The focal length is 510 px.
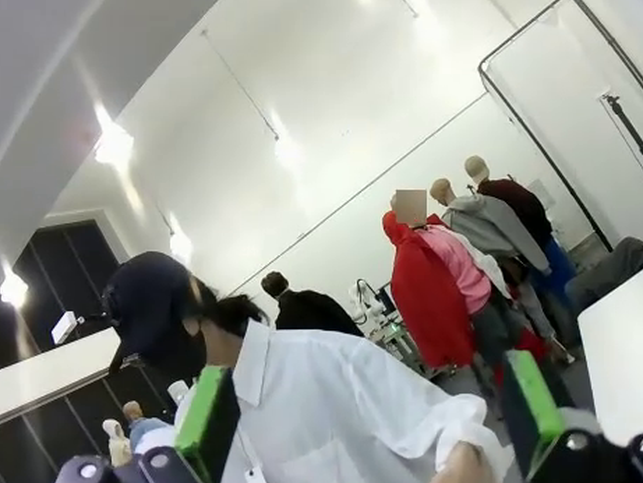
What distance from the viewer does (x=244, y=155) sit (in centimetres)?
610.9

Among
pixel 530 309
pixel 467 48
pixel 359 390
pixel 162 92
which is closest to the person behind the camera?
pixel 359 390

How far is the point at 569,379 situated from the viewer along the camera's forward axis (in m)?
2.92

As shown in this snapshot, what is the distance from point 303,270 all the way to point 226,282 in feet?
3.57

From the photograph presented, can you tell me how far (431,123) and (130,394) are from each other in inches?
217.23

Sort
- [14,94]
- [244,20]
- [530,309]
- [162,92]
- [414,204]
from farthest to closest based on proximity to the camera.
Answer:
[162,92] > [244,20] > [530,309] > [414,204] > [14,94]

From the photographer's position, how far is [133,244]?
683.0cm

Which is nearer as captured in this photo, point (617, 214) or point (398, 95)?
point (617, 214)

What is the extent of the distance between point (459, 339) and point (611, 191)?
1842 millimetres

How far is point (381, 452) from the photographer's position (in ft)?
2.68

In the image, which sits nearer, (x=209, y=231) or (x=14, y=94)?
(x=14, y=94)

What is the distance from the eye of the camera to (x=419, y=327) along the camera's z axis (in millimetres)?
2480

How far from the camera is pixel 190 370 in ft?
3.06

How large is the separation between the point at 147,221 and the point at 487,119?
15.170 ft

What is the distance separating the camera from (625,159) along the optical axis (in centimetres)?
316.0

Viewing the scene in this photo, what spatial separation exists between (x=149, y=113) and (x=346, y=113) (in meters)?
2.71

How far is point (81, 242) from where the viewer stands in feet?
23.43

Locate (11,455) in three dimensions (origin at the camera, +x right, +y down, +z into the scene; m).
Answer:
(-3.947, 2.726, 5.124)

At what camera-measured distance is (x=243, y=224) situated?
20.592 ft

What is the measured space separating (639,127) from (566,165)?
0.65m

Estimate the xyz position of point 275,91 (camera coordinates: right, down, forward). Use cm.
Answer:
(-56.6, -179.9, 585.0)

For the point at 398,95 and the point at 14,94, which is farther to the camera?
the point at 398,95

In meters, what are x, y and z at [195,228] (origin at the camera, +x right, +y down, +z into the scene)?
(-1.654, -0.167, 6.480)
